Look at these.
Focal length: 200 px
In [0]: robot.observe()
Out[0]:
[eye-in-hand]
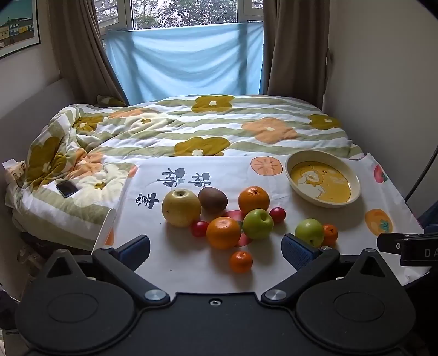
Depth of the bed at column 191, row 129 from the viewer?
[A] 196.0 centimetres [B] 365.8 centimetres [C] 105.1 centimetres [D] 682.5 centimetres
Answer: [C] 105.1 centimetres
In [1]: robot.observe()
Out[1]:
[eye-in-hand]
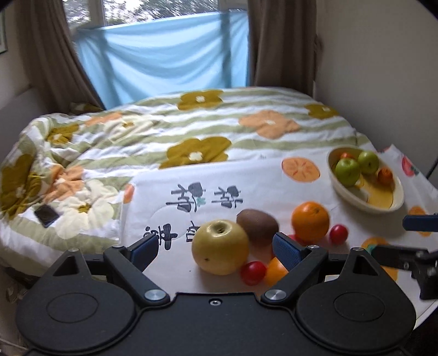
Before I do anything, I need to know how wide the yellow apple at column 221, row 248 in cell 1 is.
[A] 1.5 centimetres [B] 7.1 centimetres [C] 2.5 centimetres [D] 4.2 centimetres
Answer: [B] 7.1 centimetres
